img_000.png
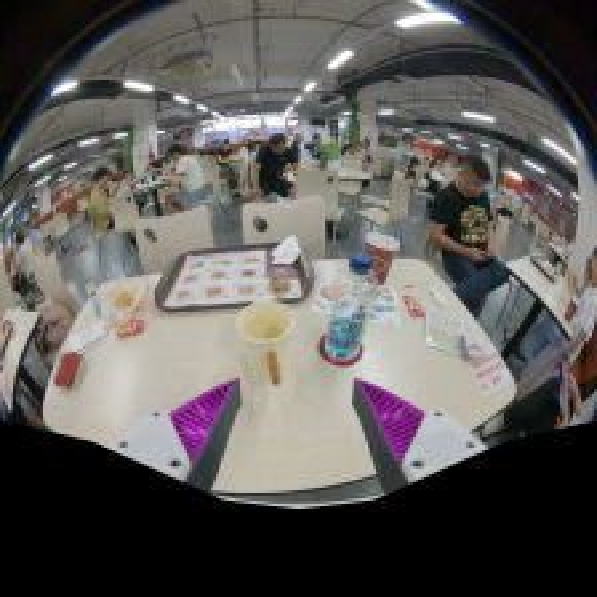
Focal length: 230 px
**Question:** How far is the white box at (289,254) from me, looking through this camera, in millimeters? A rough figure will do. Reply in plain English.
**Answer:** 678 mm from the camera.

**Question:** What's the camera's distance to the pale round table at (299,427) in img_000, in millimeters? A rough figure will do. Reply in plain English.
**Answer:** That's 318 mm.

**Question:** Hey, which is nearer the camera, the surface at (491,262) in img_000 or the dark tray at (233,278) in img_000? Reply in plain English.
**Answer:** The dark tray at (233,278) in img_000 is the nearer one.

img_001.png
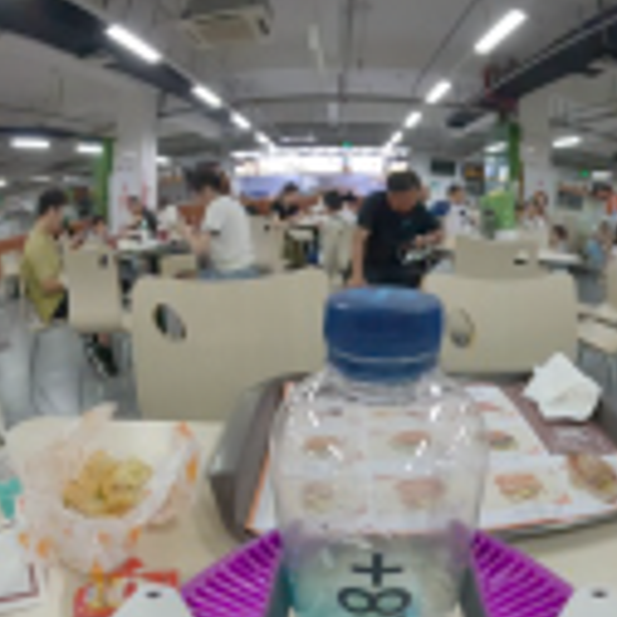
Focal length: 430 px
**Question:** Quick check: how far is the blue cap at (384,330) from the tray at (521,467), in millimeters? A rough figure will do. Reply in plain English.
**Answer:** approx 325 mm

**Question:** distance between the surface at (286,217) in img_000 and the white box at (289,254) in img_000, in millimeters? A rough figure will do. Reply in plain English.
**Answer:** About 253 mm, straight-line.

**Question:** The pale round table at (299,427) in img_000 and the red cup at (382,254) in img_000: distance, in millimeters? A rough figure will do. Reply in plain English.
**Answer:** ~434 mm

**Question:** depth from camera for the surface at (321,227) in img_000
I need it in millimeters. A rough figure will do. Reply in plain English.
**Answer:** The surface at (321,227) in img_000 sits about 928 mm away.

